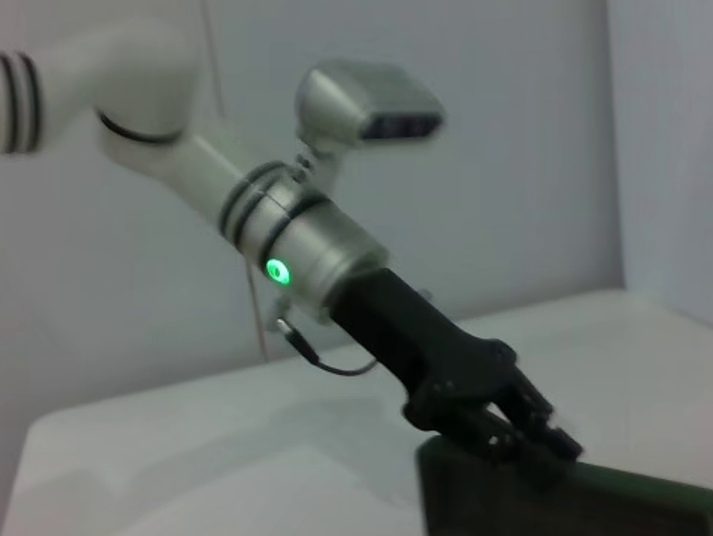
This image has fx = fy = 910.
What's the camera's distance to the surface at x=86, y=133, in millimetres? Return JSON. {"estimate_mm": 793}
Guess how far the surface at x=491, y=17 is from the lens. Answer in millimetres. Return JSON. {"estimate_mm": 840}
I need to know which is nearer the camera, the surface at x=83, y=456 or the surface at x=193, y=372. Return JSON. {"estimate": "surface at x=83, y=456"}
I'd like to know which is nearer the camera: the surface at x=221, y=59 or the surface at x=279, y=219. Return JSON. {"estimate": "surface at x=279, y=219"}
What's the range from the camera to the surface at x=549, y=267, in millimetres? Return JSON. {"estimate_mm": 925}
